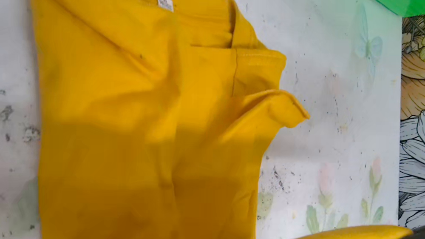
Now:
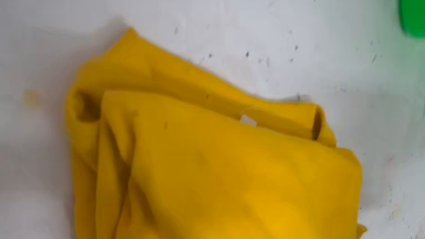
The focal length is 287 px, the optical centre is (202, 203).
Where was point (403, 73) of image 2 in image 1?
[338, 7]
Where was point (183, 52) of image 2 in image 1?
out of view
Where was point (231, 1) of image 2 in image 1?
out of view
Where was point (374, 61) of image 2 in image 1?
out of view
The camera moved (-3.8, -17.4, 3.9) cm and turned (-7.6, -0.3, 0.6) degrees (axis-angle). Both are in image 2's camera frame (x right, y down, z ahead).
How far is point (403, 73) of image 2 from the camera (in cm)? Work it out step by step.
In image 1: (338, 7)
Lens distortion: small, but non-square pixels can throw off triangulation
Estimated depth ~ 33.0 cm
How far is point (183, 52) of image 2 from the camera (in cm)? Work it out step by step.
In image 1: out of view, so can't triangulate
Estimated depth ~ 14.2 cm
